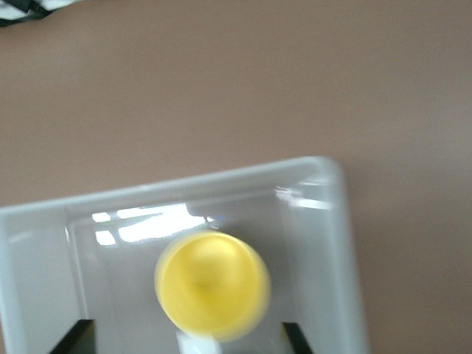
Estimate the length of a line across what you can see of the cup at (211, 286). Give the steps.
Actual size ≈ 7.8 cm
Opposite edges: (200, 336), (224, 234)
Apparent size = √((224 - 200)² + (336 - 234)²) = 105 px
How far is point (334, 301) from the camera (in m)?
0.325
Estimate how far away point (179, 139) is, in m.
0.334
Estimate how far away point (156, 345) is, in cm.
33.2
